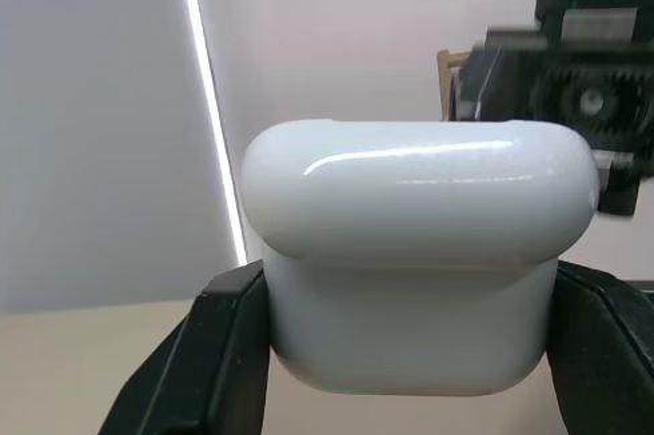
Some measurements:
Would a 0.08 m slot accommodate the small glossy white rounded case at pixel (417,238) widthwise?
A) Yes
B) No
A
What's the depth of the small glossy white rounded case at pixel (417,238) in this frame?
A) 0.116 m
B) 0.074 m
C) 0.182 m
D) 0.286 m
B
